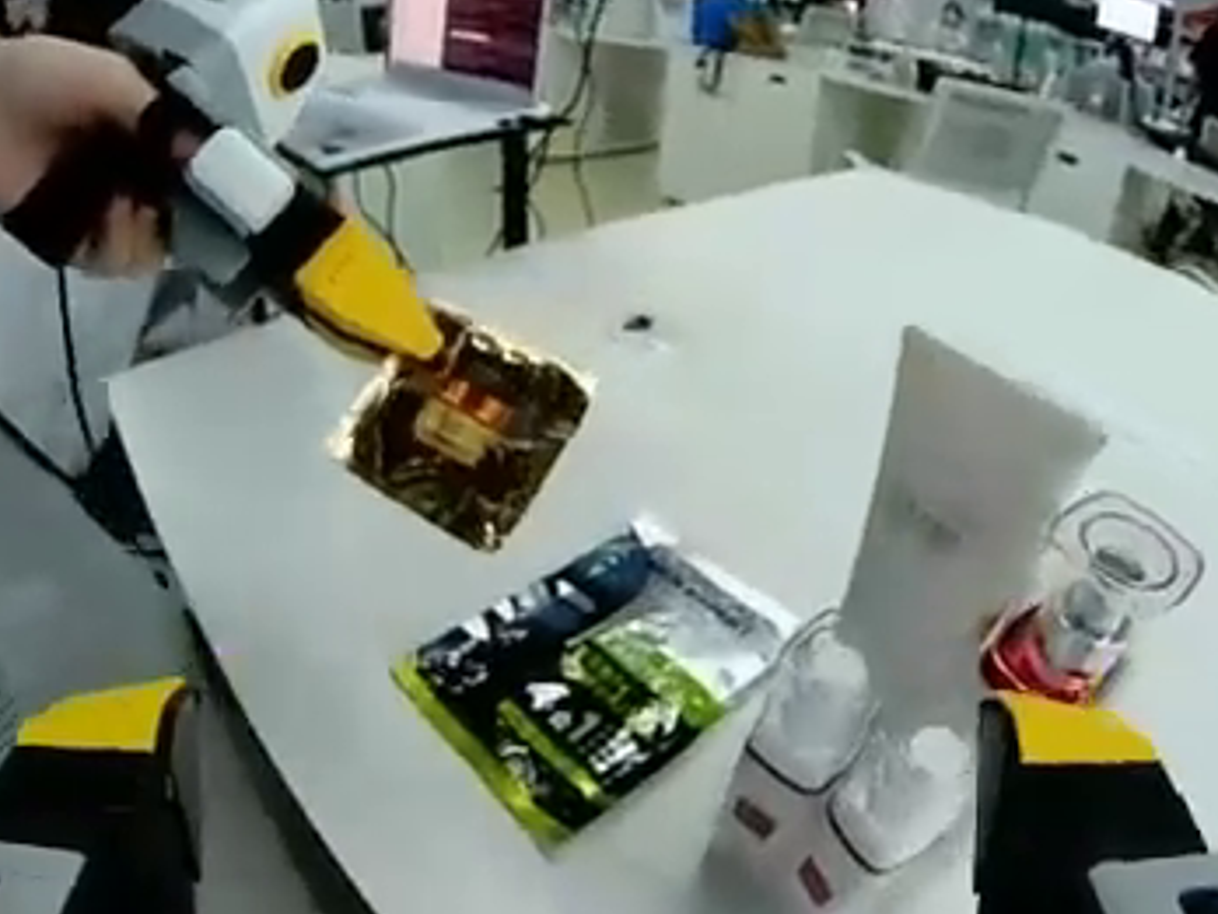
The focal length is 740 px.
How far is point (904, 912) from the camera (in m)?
0.19
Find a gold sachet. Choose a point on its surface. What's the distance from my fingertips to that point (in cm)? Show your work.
Where the fingertips would meet: pixel (635, 660), depth: about 12.8 cm
Gold sachet: pixel (453, 432), depth: about 22.4 cm
Ahead = object depth - fingertip depth = 22.4 - 12.8 = 9.6 cm
Right of the fingertips: about -4.8 cm
Down from the fingertips: about -3.3 cm
Total distance = sqrt(ahead^2 + right^2 + down^2) = sqrt(9.6^2 + (-4.8)^2 + (-3.3)^2) = 11.2 cm
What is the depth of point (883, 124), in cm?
262.7
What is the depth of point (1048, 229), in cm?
95.3
